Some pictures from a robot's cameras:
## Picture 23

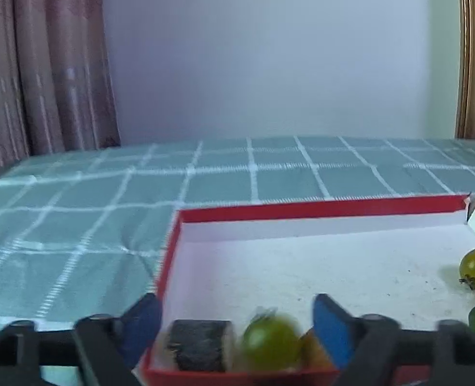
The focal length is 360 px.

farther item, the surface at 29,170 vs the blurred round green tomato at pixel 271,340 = The surface at 29,170.
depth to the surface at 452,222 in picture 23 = 33.2 cm.
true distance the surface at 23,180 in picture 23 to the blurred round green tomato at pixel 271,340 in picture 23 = 51.0 cm.
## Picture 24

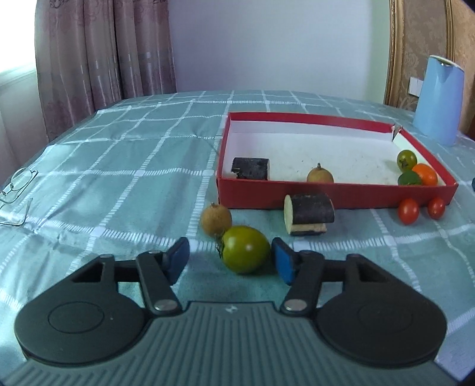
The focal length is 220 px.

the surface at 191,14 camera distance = 93.3 cm.
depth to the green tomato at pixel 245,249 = 13.1 cm.
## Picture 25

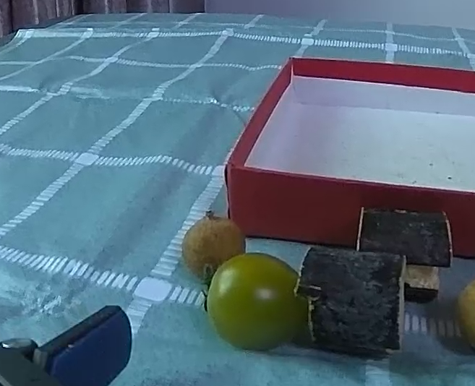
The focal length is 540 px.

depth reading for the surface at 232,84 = 43.0 cm.
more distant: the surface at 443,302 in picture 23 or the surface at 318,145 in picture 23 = The surface at 318,145 in picture 23.
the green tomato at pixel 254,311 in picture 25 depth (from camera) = 16.4 cm.
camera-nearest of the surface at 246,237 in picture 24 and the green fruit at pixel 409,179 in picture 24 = The surface at 246,237 in picture 24.
